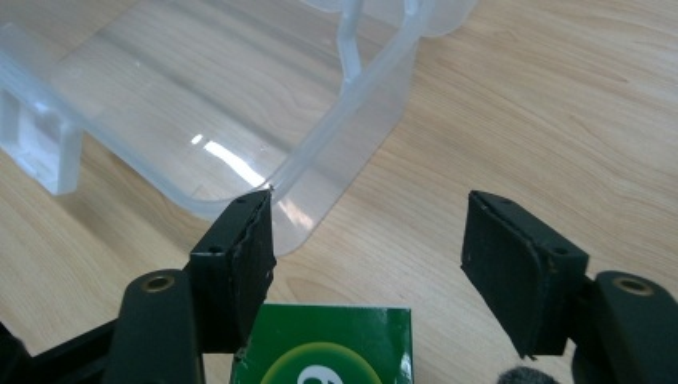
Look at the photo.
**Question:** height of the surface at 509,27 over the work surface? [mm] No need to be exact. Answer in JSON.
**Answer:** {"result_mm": 0}

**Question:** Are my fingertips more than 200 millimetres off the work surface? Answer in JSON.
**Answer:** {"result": false}

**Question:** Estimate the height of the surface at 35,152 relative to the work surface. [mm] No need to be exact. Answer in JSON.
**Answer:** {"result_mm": 59}

